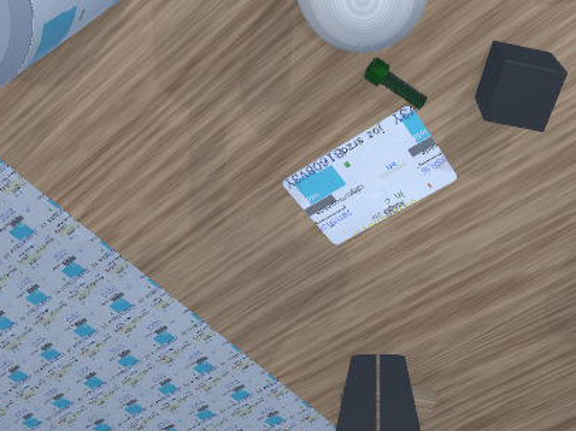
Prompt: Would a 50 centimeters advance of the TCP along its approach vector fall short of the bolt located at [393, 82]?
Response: no

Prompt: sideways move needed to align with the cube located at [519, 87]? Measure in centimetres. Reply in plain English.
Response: Looks like 6.6 centimeters right.

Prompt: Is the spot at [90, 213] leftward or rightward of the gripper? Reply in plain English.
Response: Pretty sure it's left.

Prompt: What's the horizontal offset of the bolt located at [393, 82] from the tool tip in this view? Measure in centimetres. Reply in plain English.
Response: 0.8 centimeters right or so.

